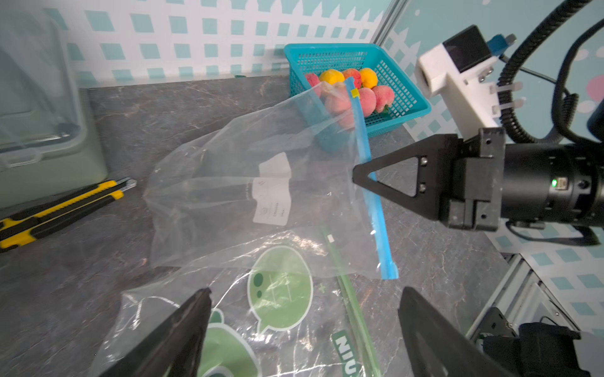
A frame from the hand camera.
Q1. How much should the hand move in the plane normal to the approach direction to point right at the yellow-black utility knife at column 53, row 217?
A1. left by 33.0 centimeters, down by 7.6 centimeters

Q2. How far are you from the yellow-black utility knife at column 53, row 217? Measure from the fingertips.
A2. approximately 37.7 centimeters

